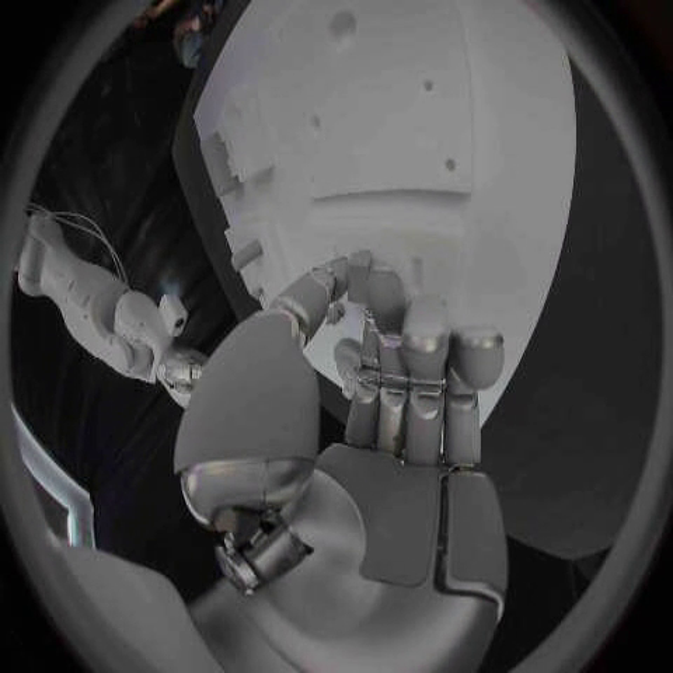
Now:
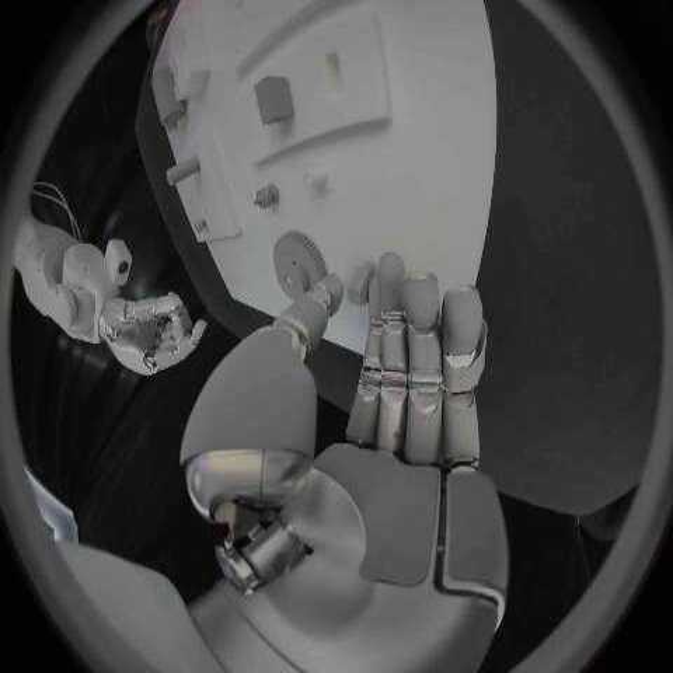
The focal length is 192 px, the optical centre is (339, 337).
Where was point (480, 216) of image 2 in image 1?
[502, 384]
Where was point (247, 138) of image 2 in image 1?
[319, 258]
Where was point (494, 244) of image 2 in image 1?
[508, 396]
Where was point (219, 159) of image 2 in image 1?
[283, 252]
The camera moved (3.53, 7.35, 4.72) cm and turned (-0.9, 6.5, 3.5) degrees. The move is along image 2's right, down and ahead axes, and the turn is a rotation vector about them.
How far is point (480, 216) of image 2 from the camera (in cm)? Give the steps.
Same point in image 1: (502, 384)
Lens distortion: too large to triangulate
Depth by eye ≈ 8.1 cm
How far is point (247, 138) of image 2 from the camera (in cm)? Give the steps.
Same point in image 1: (319, 258)
Lens distortion: too large to triangulate
Depth by eye ≈ 11.3 cm
